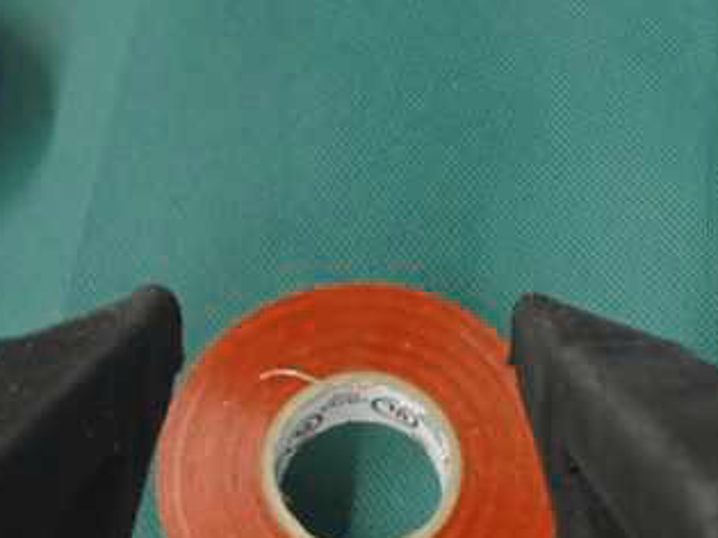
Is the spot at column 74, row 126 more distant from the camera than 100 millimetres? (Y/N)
Y
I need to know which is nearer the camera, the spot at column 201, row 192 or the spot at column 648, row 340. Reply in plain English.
The spot at column 648, row 340 is nearer the lens.
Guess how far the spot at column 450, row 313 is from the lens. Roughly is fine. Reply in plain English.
285 millimetres from the camera.
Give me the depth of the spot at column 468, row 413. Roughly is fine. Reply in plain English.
Depth: 276 millimetres.
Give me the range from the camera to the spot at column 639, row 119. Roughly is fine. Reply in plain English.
I'd estimate 327 millimetres.
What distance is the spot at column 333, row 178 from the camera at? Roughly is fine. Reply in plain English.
It's roughly 320 millimetres from the lens.
